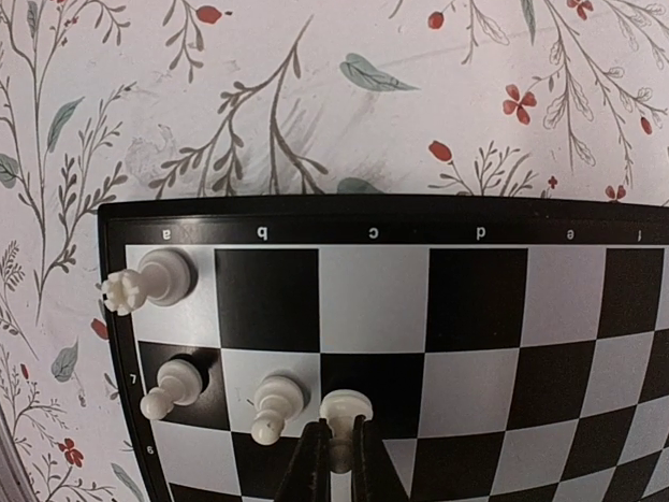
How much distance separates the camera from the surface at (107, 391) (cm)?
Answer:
13.2 cm.
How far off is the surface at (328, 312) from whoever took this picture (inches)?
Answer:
4.1 in.
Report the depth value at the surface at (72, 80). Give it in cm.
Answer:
11.8 cm.
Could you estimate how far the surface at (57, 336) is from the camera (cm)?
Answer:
13.1 cm.
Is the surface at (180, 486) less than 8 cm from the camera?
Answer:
No.
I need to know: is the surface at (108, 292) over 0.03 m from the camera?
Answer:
Yes.
